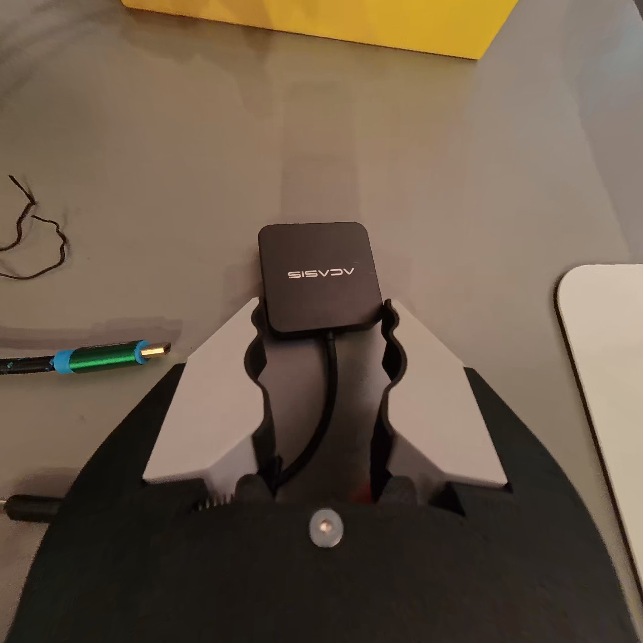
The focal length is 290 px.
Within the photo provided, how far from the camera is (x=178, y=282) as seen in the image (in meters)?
0.156

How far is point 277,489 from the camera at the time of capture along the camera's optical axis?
131 mm

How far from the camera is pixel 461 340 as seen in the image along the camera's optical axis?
0.164 m

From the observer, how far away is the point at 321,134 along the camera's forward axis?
19.8cm

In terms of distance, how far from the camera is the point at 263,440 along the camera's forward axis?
2.79 inches

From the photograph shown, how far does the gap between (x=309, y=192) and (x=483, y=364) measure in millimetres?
146

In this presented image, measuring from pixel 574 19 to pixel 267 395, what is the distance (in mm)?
431

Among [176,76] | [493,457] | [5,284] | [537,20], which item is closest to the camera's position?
[493,457]

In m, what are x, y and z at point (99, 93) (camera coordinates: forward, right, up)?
(0.186, -0.138, 0.140)

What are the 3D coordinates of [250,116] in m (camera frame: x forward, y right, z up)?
(0.195, -0.047, 0.134)

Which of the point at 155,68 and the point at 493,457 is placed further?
the point at 155,68

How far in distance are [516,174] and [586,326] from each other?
115mm

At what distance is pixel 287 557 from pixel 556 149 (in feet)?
0.987

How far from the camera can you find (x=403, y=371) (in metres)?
0.088

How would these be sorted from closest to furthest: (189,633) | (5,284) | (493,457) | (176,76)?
(189,633), (493,457), (5,284), (176,76)

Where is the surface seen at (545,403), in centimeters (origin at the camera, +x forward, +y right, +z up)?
(15.8, 12.5, -4.7)

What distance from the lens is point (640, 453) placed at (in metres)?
0.151

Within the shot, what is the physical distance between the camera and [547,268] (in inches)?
7.30

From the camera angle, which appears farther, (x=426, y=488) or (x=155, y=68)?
(x=155, y=68)

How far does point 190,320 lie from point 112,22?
222 millimetres

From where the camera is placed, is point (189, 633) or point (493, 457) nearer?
point (189, 633)

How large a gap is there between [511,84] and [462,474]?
0.306 metres

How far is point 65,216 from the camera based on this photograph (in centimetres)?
16.0
